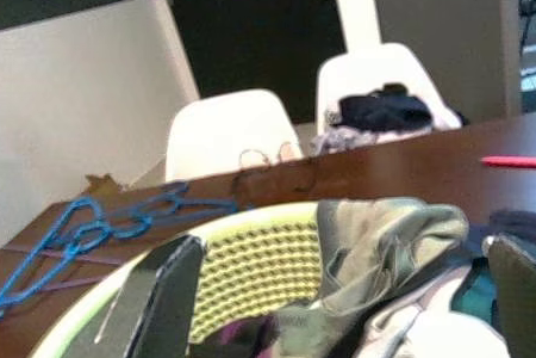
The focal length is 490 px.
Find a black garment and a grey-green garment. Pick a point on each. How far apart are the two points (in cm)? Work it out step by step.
Black garment: at (388, 109), depth ≈ 116.5 cm
Grey-green garment: at (375, 242), depth ≈ 32.6 cm
Offset in the image plane ≈ 26.9 cm
Depth offset = 116.5 - 32.6 = 83.9 cm
Total distance = sqrt(offset in the image plane^2 + depth offset^2) = sqrt(26.9^2 + 83.9^2) = 88.1 cm
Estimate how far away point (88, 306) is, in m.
0.392
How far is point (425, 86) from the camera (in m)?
1.351
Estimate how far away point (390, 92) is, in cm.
127.5
